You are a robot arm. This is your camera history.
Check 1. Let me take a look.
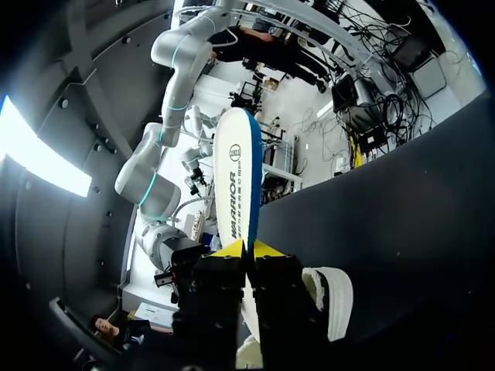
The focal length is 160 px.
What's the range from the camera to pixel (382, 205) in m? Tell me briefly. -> Measured from the camera, pixel (382, 205) is 0.144 metres away.
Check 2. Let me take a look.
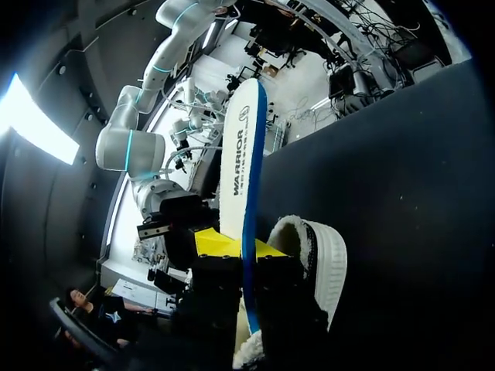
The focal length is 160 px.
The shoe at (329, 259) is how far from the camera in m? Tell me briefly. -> The shoe at (329, 259) appears at a camera distance of 0.101 metres.
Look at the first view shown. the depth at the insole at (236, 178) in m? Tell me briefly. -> The insole at (236, 178) appears at a camera distance of 0.115 metres.
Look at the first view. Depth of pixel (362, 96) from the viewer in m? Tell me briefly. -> In camera coordinates, pixel (362, 96) has a depth of 0.663 metres.
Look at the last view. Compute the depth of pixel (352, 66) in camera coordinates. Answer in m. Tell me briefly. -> The distance between the lens and pixel (352, 66) is 0.682 metres.
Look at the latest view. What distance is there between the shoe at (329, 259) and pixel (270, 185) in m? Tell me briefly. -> As the crow flies, the shoe at (329, 259) to pixel (270, 185) is 0.202 metres.
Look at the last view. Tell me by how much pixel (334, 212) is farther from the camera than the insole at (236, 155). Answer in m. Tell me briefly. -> The depth of pixel (334, 212) exceeds that of the insole at (236, 155) by 0.041 metres.
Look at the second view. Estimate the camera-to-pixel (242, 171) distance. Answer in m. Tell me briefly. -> The distance from the camera to pixel (242, 171) is 0.109 metres.
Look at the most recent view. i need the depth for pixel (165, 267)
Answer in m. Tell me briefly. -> Seen from the camera, pixel (165, 267) lies at a depth of 3.256 metres.
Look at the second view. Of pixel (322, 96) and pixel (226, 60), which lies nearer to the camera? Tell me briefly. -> Depth-wise, of pixel (322, 96) and pixel (226, 60), the nearer is pixel (322, 96).
